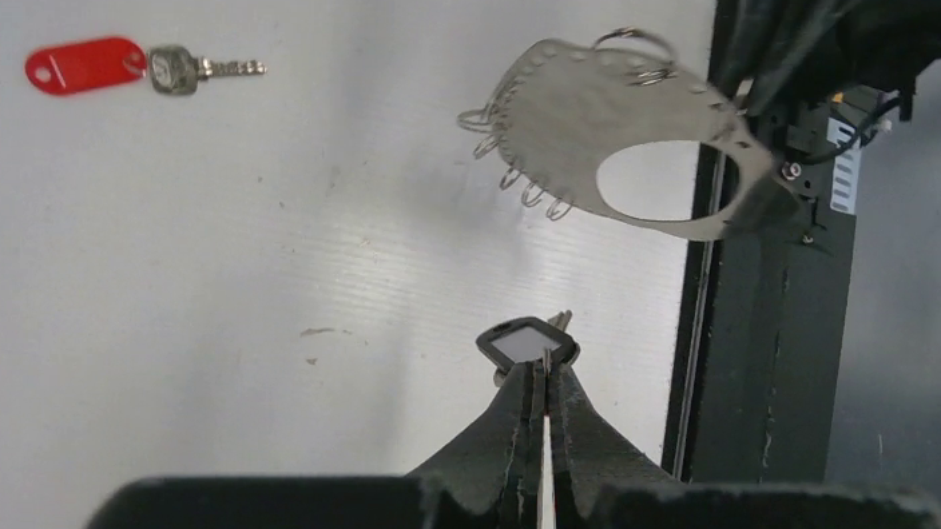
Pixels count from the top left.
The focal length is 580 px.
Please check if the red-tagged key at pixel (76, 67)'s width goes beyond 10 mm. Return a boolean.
true
